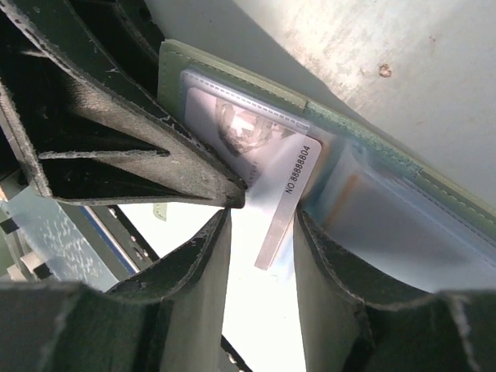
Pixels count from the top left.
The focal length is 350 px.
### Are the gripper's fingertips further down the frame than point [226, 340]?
no

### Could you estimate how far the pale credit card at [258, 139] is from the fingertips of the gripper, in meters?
0.035

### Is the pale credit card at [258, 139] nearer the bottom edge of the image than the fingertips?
no

